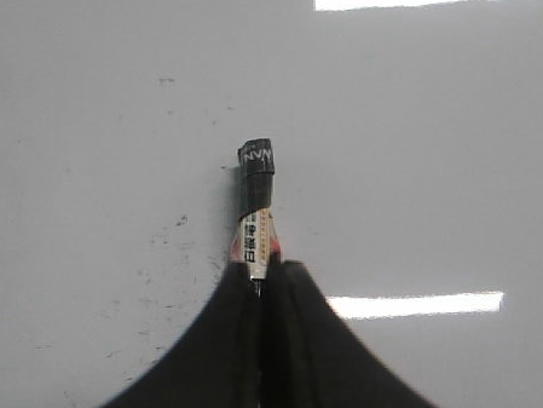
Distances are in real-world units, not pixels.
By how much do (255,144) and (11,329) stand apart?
173mm

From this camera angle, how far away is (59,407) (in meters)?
0.33

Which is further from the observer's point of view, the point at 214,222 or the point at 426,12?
the point at 426,12

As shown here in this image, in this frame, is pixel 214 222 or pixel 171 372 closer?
pixel 171 372

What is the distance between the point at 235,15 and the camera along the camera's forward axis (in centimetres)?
38.5

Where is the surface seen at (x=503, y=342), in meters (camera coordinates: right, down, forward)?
(0.130, 0.077, 0.341)

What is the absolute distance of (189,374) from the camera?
0.07 meters

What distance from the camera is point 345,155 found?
1.199 ft

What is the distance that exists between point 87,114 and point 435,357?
0.25 m

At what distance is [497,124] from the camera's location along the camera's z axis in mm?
370

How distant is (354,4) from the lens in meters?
0.39

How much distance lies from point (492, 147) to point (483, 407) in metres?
0.15

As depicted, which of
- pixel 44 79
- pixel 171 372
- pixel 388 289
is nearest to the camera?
pixel 171 372

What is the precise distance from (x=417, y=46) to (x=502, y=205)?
11.4 cm

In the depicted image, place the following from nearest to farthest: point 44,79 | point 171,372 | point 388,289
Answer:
point 171,372 < point 388,289 < point 44,79

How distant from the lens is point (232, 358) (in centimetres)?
8.0

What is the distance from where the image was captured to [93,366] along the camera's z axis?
33.6 centimetres

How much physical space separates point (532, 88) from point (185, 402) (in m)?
0.37

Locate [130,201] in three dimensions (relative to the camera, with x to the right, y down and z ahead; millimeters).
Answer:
(-85, -2, 357)

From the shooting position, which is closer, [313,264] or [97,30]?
[313,264]

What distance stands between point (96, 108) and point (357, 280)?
192mm

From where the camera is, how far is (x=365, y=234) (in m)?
0.35

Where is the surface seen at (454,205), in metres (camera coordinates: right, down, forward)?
(0.110, 0.001, 0.359)
